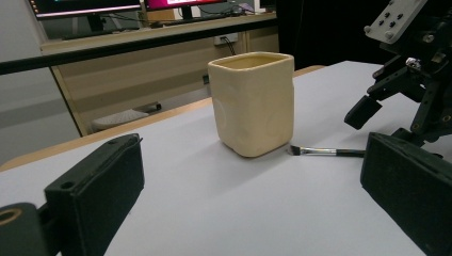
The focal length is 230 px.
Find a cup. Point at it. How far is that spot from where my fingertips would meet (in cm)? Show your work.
Where the fingertips would meet: at (246, 143), depth ≈ 11.4 cm
Cup: at (249, 77), depth ≈ 23.0 cm
Forward = object depth - fingertip depth = 23.0 - 11.4 = 11.6 cm
Right of the fingertips ≈ 1.4 cm
Down from the fingertips ≈ -5.8 cm
Straight-line distance = √(forward² + right² + down²) = √(11.6² + 1.4² + (-5.8)²) = 13.0 cm
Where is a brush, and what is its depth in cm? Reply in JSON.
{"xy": [295, 150], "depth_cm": 27.8}
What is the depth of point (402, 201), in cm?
7.2
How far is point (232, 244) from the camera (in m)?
0.181
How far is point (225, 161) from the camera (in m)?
0.283
